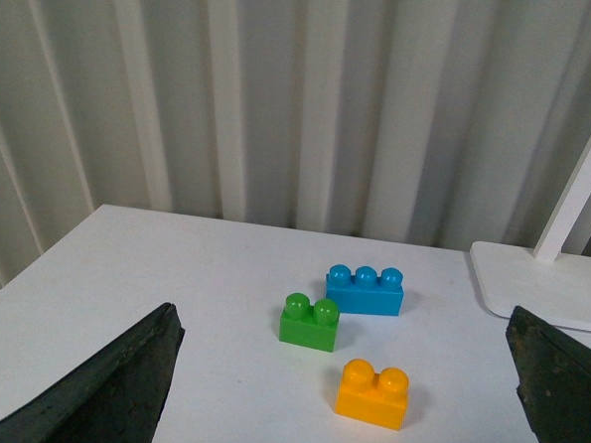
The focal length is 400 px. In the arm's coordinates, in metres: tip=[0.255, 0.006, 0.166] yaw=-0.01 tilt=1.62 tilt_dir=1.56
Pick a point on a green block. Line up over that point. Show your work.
Green block: at (310, 322)
Where the gripper would land: below the picture
Gap right in the picture ≈ 0.006 m
Gap up in the picture ≈ 0.267 m
Picture right, in the arm's axes = (cos(yaw), sin(yaw)) = (cos(-0.01), sin(-0.01)) = (1.000, -0.010)
Picture up, in the arm's axes = (-sin(yaw), cos(yaw)) = (0.010, 1.000)
Move = gap right · picture right + gap up · picture up = 0.006 · (1.000, -0.010) + 0.267 · (0.010, 1.000) = (0.009, 0.267) m
New position = tip + move = (0.255, 0.006) + (0.009, 0.267) = (0.264, 0.273) m
Length of the move = √(0.009² + 0.267²) = 0.267 m
Lined up already (within 0.02 m)? 0.267 ≥ 0.02, so no
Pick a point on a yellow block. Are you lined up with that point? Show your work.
Yellow block: at (372, 394)
Where the gripper would land: below the picture
Gap right in the picture ≈ 0.061 m
Gap up in the picture ≈ 0.177 m
Picture right, in the arm's axes = (cos(yaw), sin(yaw)) = (cos(-0.01), sin(-0.01)) = (1.000, -0.010)
Picture up, in the arm's axes = (-sin(yaw), cos(yaw)) = (0.010, 1.000)
Move = gap right · picture right + gap up · picture up = 0.061 · (1.000, -0.010) + 0.177 · (0.010, 1.000) = (0.063, 0.176) m
New position = tip + move = (0.255, 0.006) + (0.063, 0.176) = (0.318, 0.182) m
Length of the move = √(0.063² + 0.176²) = 0.187 m
Lined up (within 0.02 m)? 0.187 ≥ 0.02, so no
